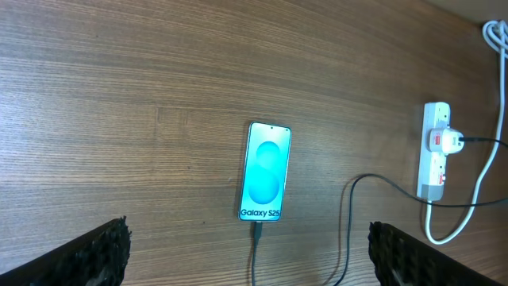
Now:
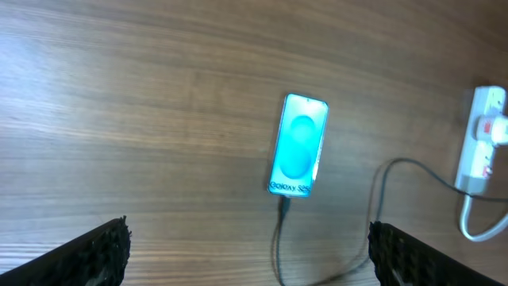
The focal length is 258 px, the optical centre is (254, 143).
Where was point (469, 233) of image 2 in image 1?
[434, 239]
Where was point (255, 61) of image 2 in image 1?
[217, 93]
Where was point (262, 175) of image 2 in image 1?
[232, 204]
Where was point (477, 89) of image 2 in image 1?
[426, 105]
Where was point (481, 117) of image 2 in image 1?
[432, 130]
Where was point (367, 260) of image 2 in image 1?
[344, 277]
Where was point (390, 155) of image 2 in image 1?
[355, 171]
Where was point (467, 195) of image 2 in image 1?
[429, 204]
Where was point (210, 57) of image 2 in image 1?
[172, 92]
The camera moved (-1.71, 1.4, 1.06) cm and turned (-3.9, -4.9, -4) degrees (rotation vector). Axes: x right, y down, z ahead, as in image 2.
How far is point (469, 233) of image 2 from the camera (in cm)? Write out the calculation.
Same point in image 1: (434, 239)
Lens distortion: small
Corrected for the turn = (434, 239) rotated by (3.9, 4.9, 4) degrees = (457, 238)
Parallax in x = 457 − 469 = -12 px
Pixels from centre = 457 − 254 = 203 px
Depth = (focal length × move right − pixels from centre × move ahead) ÷ parallax = (258 × (-1.71) − 203 × 1.06) ÷ (-12) = (-441.18 − 215.18) ÷ (-12) = -656.36 ÷ (-12) = 54.7 cm
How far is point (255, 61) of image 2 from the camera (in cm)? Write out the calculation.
Same point in image 1: (217, 93)
Lens distortion: small
Corrected for the turn = (217, 93) rotated by (3.9, 4.9, 4) degrees = (243, 73)
Parallax in x = 243 − 255 = -12 px
Pixels from centre = 243 − 254 = -11 px
Depth = (focal length × move right − pixels from centre × move ahead) ÷ parallax = (258 × (-1.71) − (-11) × 1.06) ÷ (-12) = (-441.18 − (-11.66)) ÷ (-12) = -429.52 ÷ (-12) = 35.8 cm
